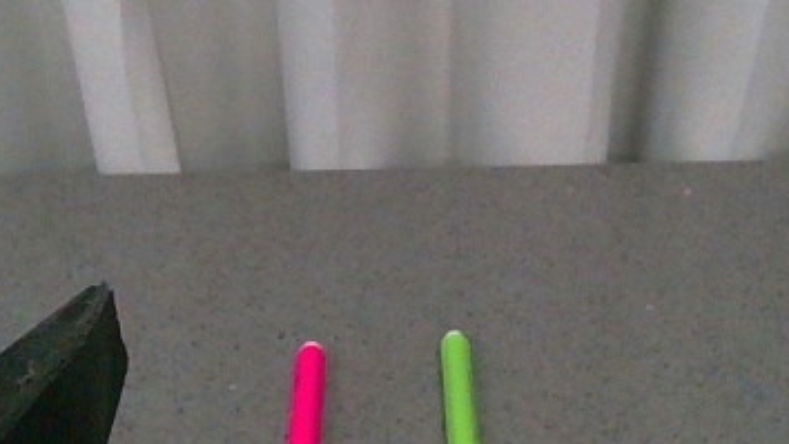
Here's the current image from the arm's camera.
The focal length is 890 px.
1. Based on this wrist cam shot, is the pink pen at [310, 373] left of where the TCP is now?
yes
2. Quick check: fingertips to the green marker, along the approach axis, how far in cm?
21.6 cm
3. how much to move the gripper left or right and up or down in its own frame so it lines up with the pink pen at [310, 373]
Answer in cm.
left: 5.5 cm, down: 28.2 cm
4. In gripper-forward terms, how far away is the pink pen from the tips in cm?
26.2 cm
